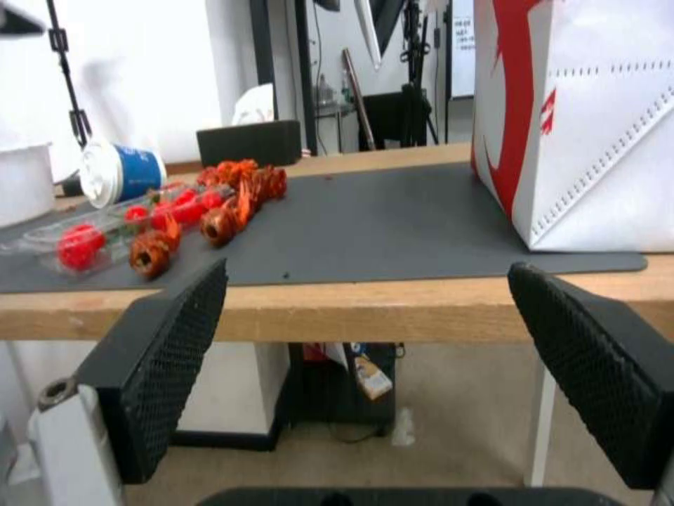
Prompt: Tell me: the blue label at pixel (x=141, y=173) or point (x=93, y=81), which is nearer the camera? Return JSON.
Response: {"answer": "blue label at pixel (x=141, y=173)"}

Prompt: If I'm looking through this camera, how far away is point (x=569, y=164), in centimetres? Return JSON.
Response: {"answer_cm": 24.8}

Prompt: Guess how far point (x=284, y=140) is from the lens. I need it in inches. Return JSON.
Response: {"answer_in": 32.0}

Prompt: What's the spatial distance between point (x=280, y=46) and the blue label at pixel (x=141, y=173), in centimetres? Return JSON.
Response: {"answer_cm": 74.1}

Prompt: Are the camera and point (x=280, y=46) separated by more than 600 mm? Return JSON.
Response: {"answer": true}

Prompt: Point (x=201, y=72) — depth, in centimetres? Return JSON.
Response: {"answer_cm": 88.9}

